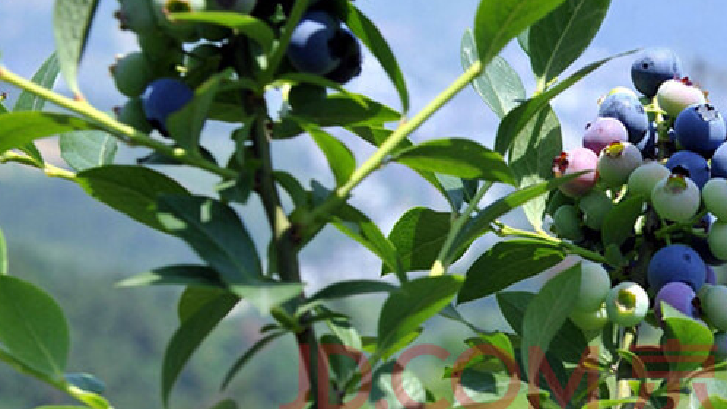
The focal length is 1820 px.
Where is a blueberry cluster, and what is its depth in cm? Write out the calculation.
Pixel: (662, 197)
Opposite edges: (638, 323), (676, 57)
Span in the image = √((676 − 638)² + (323 − 57)²) = 269 px
True span ≈ 7.4 cm
Depth = focal length × true span ÷ span in the image = 1820 × 7.4 ÷ 269 = 50.1 cm
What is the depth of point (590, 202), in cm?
50.3
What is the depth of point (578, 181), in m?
0.495
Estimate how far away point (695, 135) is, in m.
0.508
